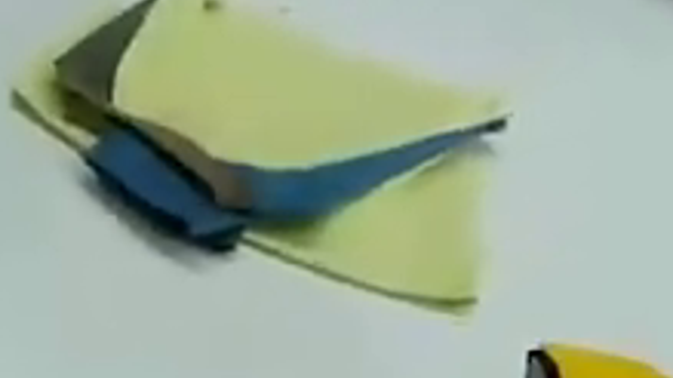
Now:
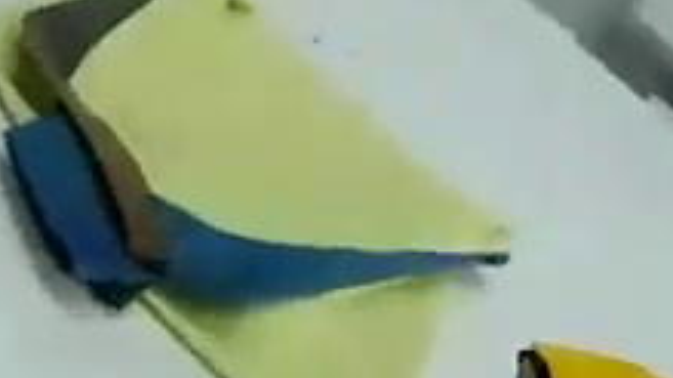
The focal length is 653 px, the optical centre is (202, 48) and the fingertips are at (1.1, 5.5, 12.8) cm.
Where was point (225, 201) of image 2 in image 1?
[272, 147]
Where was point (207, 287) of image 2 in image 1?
[289, 213]
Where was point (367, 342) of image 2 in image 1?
[426, 213]
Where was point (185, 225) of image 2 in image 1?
[253, 174]
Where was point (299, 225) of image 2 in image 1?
[338, 146]
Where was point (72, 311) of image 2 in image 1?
[190, 265]
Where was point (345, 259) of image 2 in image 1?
[385, 159]
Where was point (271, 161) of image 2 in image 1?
[293, 110]
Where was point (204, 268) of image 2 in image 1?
[282, 200]
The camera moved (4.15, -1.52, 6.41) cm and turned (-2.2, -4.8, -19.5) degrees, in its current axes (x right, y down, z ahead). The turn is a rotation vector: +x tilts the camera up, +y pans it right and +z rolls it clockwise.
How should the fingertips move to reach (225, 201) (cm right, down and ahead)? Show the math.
Same point in image 1: (272, 147)
Lens distortion: small
With the camera's turn undone = (272, 147) rotated by (2.2, 4.8, 19.5) degrees = (293, 150)
Parallax in x = 293 - 225 = 68 px
Pixels from centre = 293 - 202 = 91 px
Depth = (focal length * move right - pixels from centre * move ahead) / parallax = (653 * 4.15 - 91 * 6.41) / 68 = (2709.95 - 583.31) / 68 = 2126.64 / 68 = 31.3 cm
Right of the camera ≈ 1.1 cm
Down from the camera ≈ 7.5 cm
Offset = (right, down, depth) - fingertips = (1.1, 7.5, 31.3) - (1.1, 5.5, 12.8) = (0.0, 2.0, 18.5) cm
Between the fingers? no
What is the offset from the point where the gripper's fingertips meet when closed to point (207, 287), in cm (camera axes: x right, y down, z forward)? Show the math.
Same point in image 1: (289, 213)
Lens distortion: small
With the camera's turn undone = (289, 213) rotated by (2.2, 4.8, 19.5) degrees = (287, 217)
Parallax in x = 287 - 207 = 80 px
Pixels from centre = 287 - 202 = 85 px
Depth = (focal length * move right - pixels from centre * move ahead) / parallax = (653 * 4.15 - 85 * 6.41) / 80 = (2709.95 - 544.85) / 80 = 2165.1 / 80 = 27.1 cm
Right of the camera ≈ 0.2 cm
Down from the camera ≈ 10.4 cm
Offset = (right, down, depth) - fingertips = (0.2, 10.4, 27.1) - (1.1, 5.5, 12.8) = (-0.9, 4.9, 14.3) cm
Between the fingers? no
